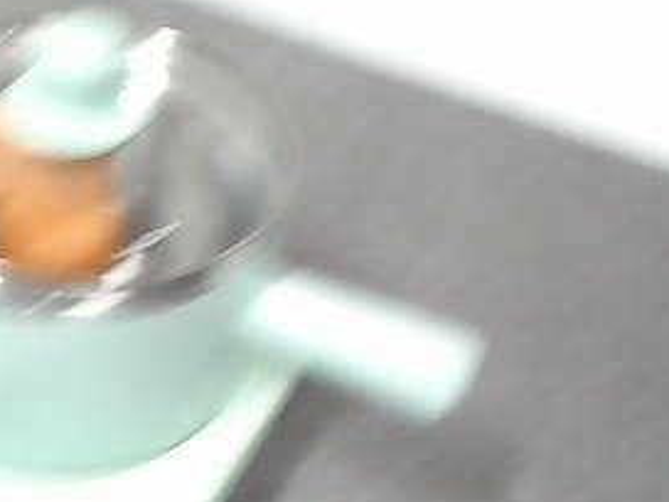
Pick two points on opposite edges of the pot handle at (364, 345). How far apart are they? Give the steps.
Real size ≈ 8.0 cm
Edges: (252, 305), (467, 383)
Size in pixels = √((467 − 252)² + (383 − 305)²) = 229 px
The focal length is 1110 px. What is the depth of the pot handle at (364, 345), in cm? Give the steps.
Depth = focal length × real size / size in pixels = 1110 × 8.0 / 229 = 38.8 cm
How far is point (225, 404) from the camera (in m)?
0.441
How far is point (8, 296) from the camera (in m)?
0.345
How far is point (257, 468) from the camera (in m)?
0.493
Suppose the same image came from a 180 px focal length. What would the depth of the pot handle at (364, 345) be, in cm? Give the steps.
Depth = focal length × real size / size in pixels = 180 × 8.0 / 229 = 6.3 cm
